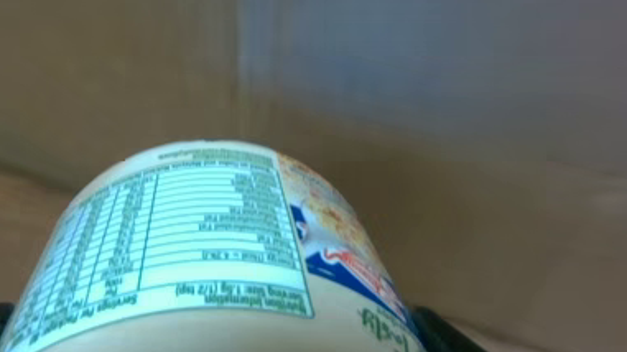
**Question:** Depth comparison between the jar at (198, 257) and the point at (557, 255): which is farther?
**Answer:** The point at (557, 255).

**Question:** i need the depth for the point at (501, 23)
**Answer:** 16.6 cm.

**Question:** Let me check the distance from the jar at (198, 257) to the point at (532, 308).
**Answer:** 22.4 cm.

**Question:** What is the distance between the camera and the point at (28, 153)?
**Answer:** 30.7 cm.

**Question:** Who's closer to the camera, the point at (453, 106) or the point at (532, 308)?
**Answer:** The point at (453, 106).

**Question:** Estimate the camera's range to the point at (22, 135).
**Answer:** 29.6 cm.

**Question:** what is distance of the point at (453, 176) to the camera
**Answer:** 21.7 cm.

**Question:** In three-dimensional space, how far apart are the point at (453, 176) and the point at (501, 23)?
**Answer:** 6.8 cm.

